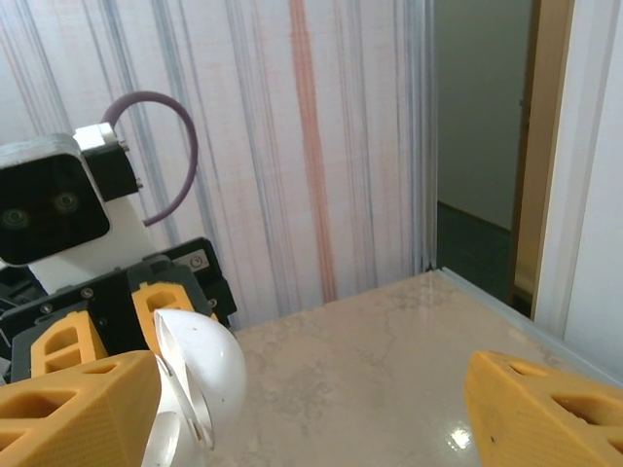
**Question:** Any idea how far pixel <348, 22> is from pixel <386, 347> in centimetres?
**Answer:** 58.9 centimetres.

**Question:** How far from the camera would you say pixel <316, 347> is in centimetres?
**Answer:** 68.1 centimetres.

**Question:** Estimate, in the real 3D scene, the distance from pixel <433, 367> to pixel <316, 347>. Use centimetres.
**Answer:** 19.9 centimetres.

